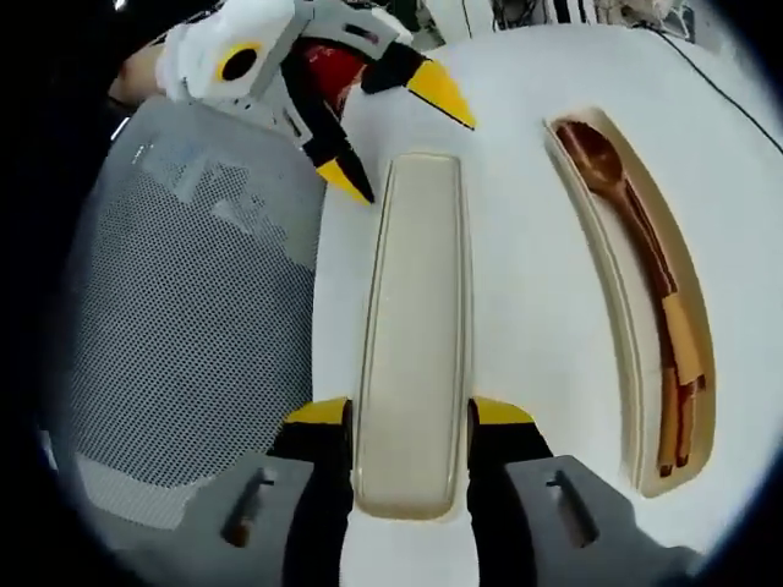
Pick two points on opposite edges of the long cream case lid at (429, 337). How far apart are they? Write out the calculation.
Physical span ≈ 5.5 cm
Endpoints: (365, 332), (471, 341)
Span in the image = sqrt((471 - 365)^2 + (341 - 332)^2) = 106 px
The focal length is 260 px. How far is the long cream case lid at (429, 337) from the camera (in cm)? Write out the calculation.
Depth = focal length * physical span / span in the image = 260 * 5.5 / 106 = 13.5 cm
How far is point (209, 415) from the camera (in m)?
0.141
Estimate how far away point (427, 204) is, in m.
0.160
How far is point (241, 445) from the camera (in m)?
0.149
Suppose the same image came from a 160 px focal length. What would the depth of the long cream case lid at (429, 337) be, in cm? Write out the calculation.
Depth = focal length * physical span / span in the image = 160 * 5.5 / 106 = 8.3 cm
